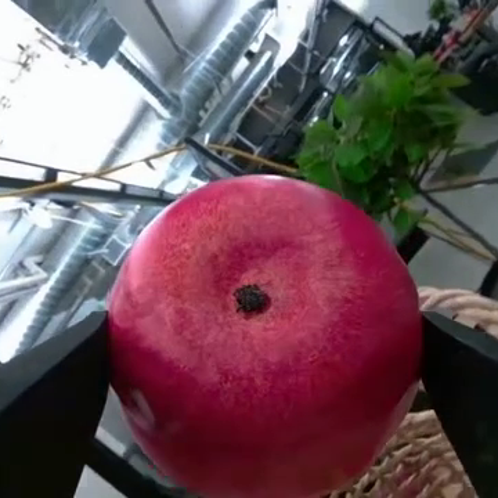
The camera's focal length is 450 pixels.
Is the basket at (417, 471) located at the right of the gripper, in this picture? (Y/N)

Y

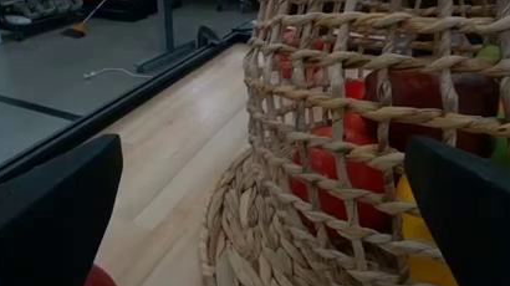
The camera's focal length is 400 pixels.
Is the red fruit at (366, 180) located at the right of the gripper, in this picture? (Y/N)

Y

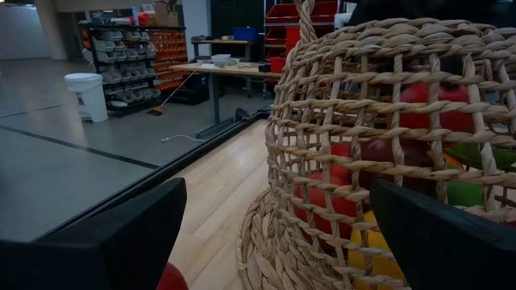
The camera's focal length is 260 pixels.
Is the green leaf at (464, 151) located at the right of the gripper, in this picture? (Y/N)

Y

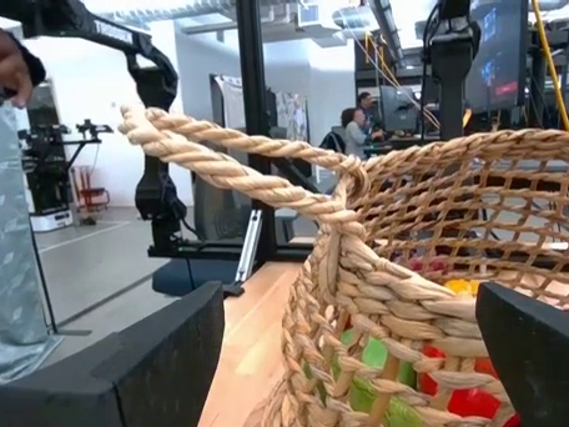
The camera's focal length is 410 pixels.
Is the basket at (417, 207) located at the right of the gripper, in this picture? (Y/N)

Y

